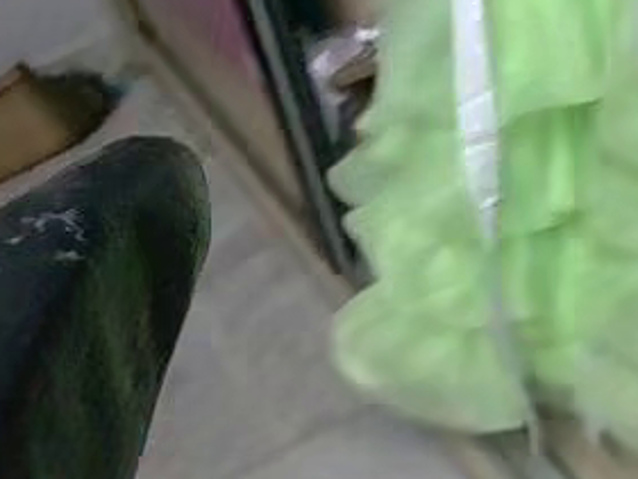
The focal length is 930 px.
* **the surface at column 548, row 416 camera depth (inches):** 33
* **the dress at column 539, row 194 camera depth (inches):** 26
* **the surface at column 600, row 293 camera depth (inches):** 27
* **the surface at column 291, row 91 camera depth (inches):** 38
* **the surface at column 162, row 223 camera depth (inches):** 3
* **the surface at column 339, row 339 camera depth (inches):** 33
